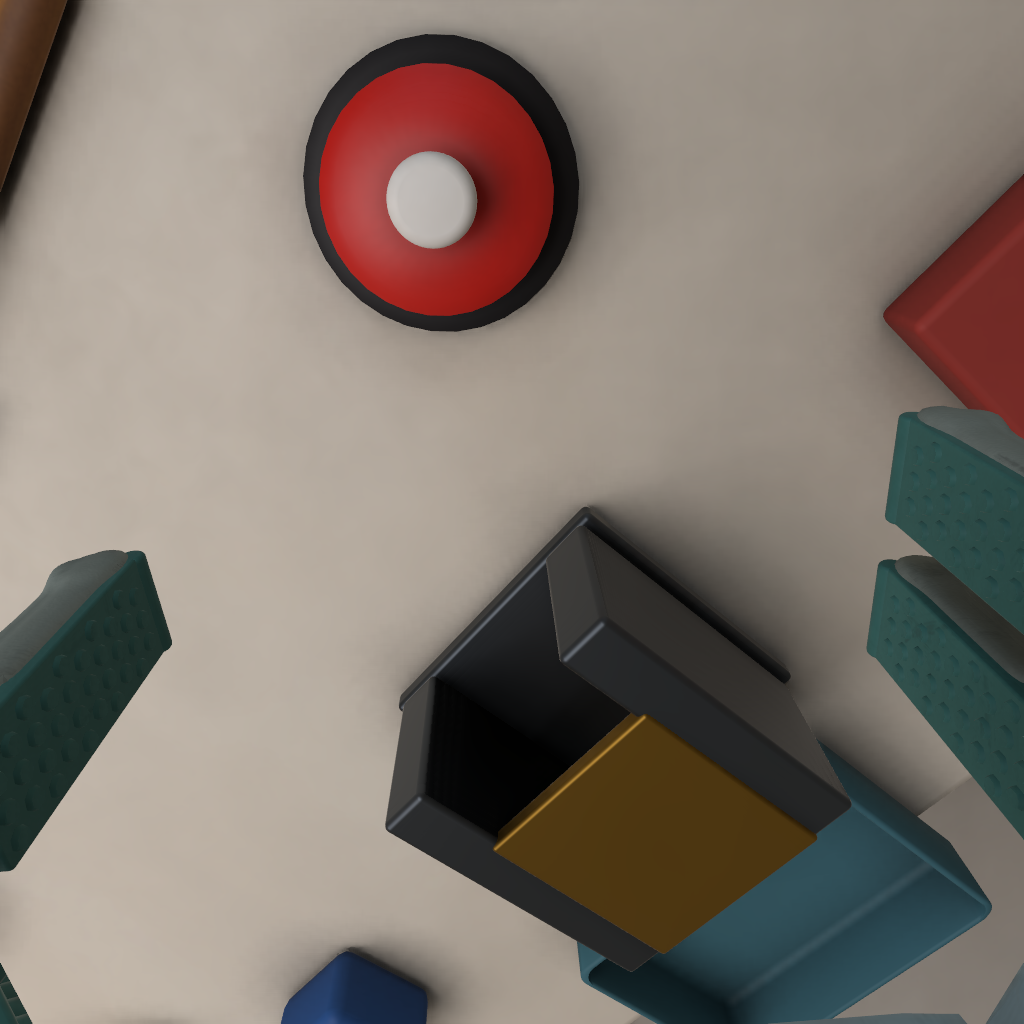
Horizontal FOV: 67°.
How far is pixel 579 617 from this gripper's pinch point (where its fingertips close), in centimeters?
16.1

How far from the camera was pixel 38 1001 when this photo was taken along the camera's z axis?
0.485 m

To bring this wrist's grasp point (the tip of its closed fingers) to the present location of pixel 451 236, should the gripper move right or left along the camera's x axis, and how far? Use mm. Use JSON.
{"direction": "left", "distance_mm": 20}

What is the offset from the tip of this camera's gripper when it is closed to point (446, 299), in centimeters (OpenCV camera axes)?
(-2.4, -8.4, 14.5)

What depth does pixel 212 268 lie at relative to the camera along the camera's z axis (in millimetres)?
308

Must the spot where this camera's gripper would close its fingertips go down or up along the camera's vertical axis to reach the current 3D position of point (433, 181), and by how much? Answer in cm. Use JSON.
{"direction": "up", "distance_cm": 10.9}

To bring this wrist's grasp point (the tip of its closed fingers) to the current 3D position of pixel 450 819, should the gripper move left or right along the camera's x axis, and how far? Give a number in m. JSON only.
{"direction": "left", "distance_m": 0.026}

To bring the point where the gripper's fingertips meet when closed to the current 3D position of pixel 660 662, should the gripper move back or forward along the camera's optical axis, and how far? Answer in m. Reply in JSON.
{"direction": "forward", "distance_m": 0.151}

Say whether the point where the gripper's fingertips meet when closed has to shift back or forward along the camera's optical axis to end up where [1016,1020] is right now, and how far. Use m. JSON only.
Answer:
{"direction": "back", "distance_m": 0.092}

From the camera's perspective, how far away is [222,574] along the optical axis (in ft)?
1.195

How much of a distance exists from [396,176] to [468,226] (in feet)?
0.085

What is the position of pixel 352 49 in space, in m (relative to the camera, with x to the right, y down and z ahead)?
(-0.057, -0.166, 0.278)

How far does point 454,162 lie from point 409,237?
0.085ft

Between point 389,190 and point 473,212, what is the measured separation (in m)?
0.026

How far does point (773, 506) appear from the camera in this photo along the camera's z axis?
0.357m

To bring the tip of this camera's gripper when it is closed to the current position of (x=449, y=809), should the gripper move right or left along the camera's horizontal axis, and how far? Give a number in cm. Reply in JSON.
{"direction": "left", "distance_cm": 2.6}

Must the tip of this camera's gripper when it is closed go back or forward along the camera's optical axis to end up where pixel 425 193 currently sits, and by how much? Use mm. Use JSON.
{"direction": "forward", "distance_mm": 106}

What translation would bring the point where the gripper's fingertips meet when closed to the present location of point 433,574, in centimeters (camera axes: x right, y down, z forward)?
(-3.8, 2.0, 23.7)

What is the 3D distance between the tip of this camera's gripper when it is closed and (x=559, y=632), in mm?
167

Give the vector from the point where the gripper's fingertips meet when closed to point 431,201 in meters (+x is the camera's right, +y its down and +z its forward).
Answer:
(-0.026, -0.104, 0.107)
